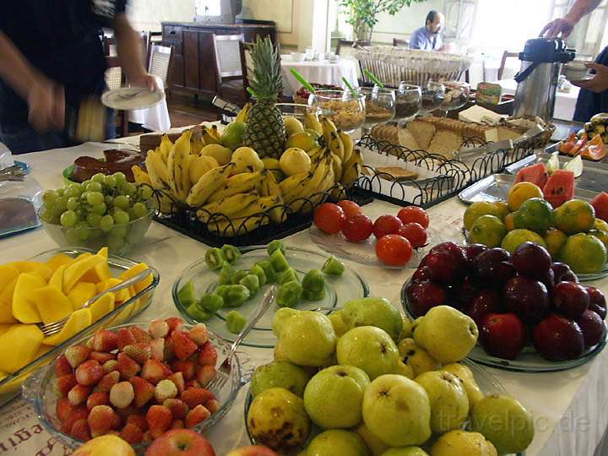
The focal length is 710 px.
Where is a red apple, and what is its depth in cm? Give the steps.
Pixel: (181, 444)
Opposite edges: (148, 447), (210, 444)
Apparent size = sqrt((210 - 148)**2 + (447 - 444)**2) = 62 px
Real size ~ 7.2 cm
Depth = focal length * real size / apparent size = 710 * 7.2 / 62 = 82.5 cm
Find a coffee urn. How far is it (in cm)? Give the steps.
Pixel: (540, 77)
Opposite edges: (528, 116), (551, 38)
Apparent size = sqrt((551 - 528)**2 + (116 - 38)**2) = 81 px
Real size ~ 27.8 cm
Depth = focal length * real size / apparent size = 710 * 27.8 / 81 = 243.7 cm
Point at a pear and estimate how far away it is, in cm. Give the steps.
Pixel: (446, 333)
Opposite edges: (415, 326), (476, 341)
Apparent size = sqrt((476 - 415)**2 + (341 - 326)**2) = 63 px
Real size ~ 8.5 cm
Depth = focal length * real size / apparent size = 710 * 8.5 / 63 = 95.8 cm
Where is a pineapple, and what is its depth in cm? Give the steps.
Pixel: (265, 100)
Opposite edges: (265, 156), (266, 37)
Apparent size = sqrt((266 - 265)**2 + (156 - 37)**2) = 119 px
Real size ~ 25.8 cm
Depth = focal length * real size / apparent size = 710 * 25.8 / 119 = 153.9 cm
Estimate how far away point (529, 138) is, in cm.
207.6
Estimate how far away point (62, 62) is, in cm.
212.0
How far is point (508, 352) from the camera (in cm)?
104.8
